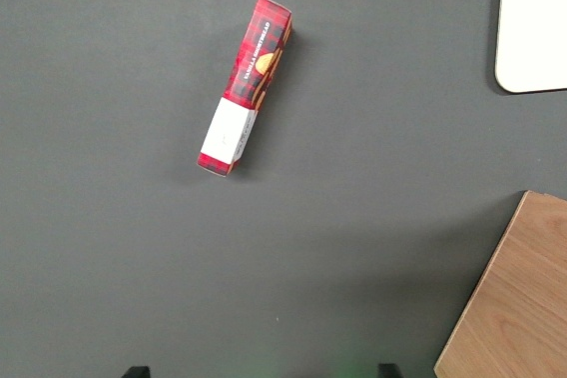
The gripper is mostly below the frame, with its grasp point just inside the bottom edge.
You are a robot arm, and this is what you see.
What planar move lines the claw up with the plaid box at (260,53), no forward motion? (in cm) Tell me briefly.
About 2.2 cm left and 22.5 cm up.
What is the projected distance from the fingertips to the plaid box along the approach direction? (in cm) Tell me briefly.
Estimated 33.5 cm.
